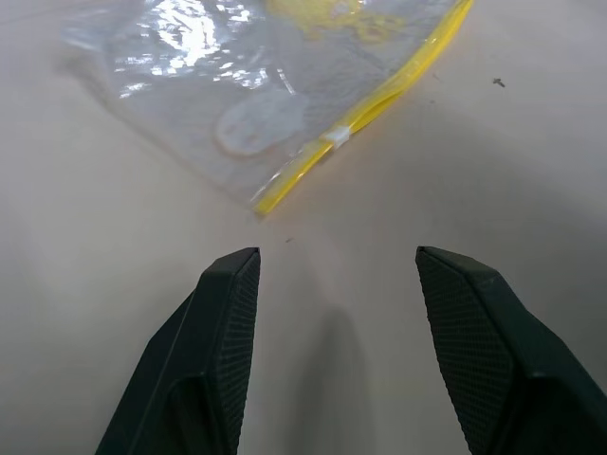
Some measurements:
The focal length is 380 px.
Q: Estimate the real-world distance between the spot at (207, 292) and the spot at (376, 56). (in centimetres)
A: 17.9 cm
Q: distance from camera to the spot at (386, 440)? (in centimetres)
A: 9.6 cm
Q: Report the depth value at the spot at (207, 292). (in centimetres)
A: 7.1 cm
Q: Distance from camera: which is greater, the spot at (311, 381) or the spot at (151, 111)?
A: the spot at (151, 111)
Q: From the camera, how far is the spot at (383, 129)? (in centimetres)
A: 17.0 cm
Q: For this image, determine the depth of the spot at (376, 56). (in centimetres)
A: 20.3 cm
Q: Distance, the spot at (383, 129) to the spot at (298, 356)? (in centimetres)
A: 10.9 cm
Q: From the camera's point of view, is the spot at (298, 356) more than 5.9 cm away?
A: yes
